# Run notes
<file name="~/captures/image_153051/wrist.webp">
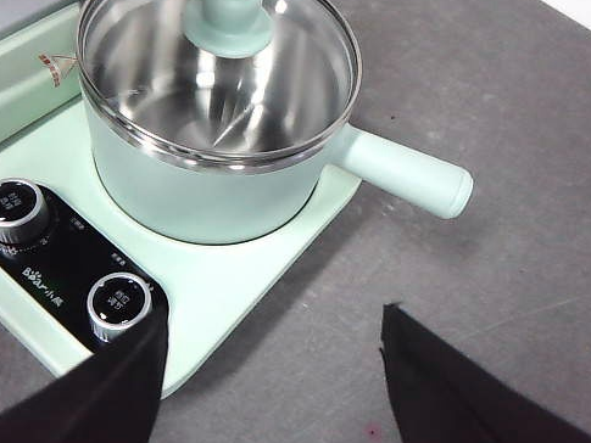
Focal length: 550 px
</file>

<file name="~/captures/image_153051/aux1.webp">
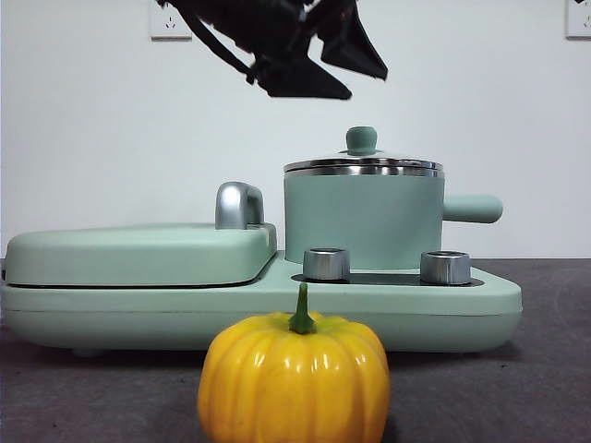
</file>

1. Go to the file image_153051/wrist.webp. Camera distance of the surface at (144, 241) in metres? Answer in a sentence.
That's 0.329 m.
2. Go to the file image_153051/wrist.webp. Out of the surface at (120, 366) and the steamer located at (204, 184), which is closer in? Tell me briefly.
The surface at (120, 366), by the look of it.
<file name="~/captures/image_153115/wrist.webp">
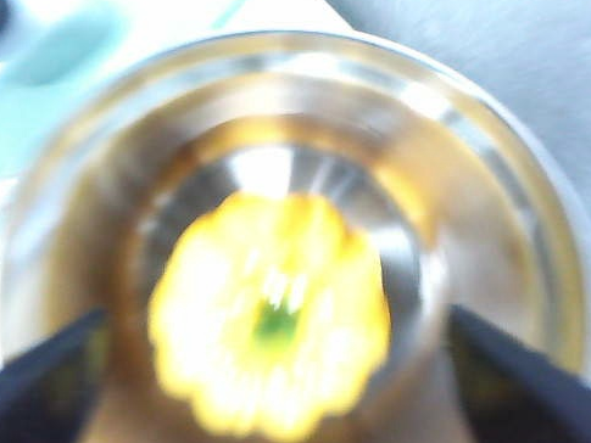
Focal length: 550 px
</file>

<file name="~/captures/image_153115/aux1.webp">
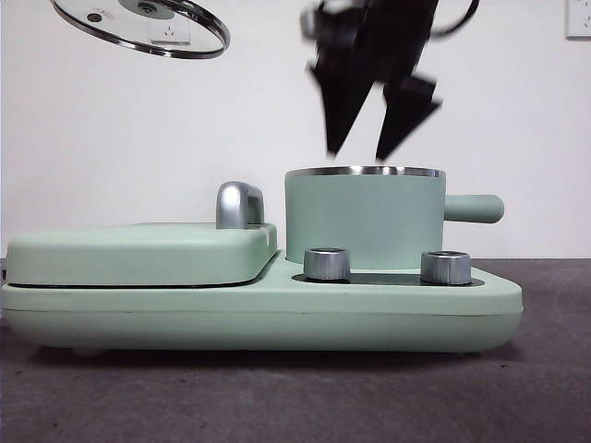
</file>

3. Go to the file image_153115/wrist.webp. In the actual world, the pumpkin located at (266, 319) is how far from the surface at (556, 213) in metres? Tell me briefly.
Somewhere around 0.085 m.
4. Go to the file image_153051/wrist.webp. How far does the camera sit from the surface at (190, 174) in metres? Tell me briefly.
About 0.275 m from the camera.
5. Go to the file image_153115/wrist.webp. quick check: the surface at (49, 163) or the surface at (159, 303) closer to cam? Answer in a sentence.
It's the surface at (49, 163).
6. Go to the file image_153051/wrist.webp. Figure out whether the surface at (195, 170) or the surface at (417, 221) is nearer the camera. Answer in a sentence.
Pretty sure it's the surface at (195, 170).
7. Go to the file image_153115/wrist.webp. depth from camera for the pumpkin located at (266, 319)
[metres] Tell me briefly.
Estimated at 0.169 m.
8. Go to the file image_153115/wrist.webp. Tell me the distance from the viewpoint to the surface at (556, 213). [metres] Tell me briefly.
0.131 m, roughly.
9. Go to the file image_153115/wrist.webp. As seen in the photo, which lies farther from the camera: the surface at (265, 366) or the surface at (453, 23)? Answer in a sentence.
The surface at (453, 23), it's more distant.
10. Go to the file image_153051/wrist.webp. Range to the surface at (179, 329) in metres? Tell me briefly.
Looks like 0.307 m.
